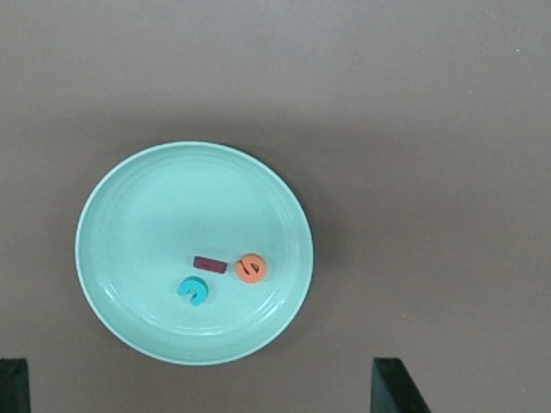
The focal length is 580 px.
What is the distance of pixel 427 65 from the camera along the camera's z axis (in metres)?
0.471

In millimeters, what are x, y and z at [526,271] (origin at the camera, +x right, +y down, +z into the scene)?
(217, 55, 525)

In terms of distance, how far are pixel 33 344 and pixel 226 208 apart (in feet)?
0.734

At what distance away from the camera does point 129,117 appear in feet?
1.560

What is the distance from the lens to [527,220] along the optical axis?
1.678 ft

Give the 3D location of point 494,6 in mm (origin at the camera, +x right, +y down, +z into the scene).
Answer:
(174, -160, 459)

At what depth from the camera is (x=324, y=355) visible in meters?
0.543

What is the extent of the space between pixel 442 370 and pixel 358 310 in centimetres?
9.7

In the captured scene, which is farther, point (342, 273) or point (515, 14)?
point (342, 273)

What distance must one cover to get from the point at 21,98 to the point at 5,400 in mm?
388

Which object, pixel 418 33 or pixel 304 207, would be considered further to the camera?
pixel 304 207

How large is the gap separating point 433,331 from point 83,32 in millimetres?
399

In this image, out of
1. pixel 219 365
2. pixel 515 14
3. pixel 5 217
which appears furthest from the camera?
pixel 219 365

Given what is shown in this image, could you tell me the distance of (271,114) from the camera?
47.9 cm

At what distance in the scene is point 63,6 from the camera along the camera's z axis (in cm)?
44.8

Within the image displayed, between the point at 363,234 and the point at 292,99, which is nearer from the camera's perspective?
the point at 292,99

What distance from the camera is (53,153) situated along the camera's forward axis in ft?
1.582

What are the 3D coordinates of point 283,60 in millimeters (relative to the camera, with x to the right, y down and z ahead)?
(6, -119, 466)

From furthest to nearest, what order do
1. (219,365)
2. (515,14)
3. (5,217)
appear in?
(219,365) → (5,217) → (515,14)

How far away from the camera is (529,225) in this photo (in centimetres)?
51.3

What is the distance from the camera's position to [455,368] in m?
0.550

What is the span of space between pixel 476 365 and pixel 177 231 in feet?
0.973

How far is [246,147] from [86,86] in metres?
0.143
